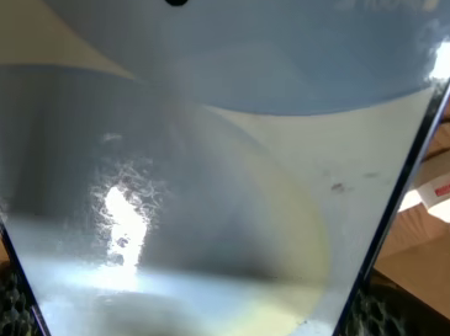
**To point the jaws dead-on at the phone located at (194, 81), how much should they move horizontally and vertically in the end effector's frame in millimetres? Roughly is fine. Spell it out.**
right one millimetre, then up fifty-four millimetres

